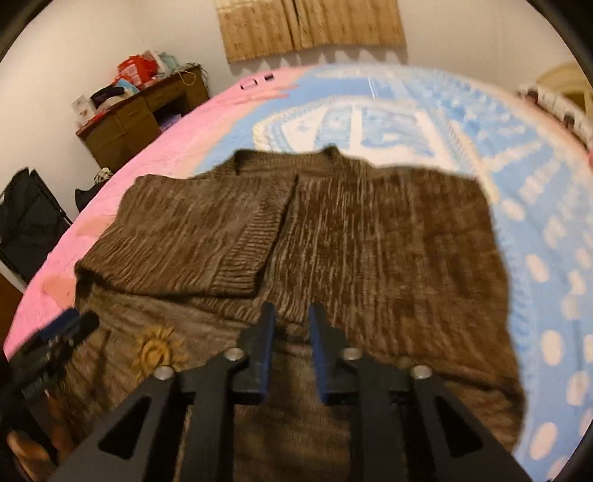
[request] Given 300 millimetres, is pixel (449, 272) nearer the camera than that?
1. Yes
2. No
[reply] 1. Yes
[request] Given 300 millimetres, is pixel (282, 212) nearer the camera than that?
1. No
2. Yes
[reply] 2. Yes
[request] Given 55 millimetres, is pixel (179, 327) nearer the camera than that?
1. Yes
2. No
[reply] 2. No
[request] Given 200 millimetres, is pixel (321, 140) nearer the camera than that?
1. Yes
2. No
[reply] 2. No
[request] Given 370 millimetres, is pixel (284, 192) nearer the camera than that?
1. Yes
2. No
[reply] 1. Yes
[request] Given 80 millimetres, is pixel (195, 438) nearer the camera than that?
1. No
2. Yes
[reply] 2. Yes
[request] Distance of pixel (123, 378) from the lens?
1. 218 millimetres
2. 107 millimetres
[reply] 2. 107 millimetres
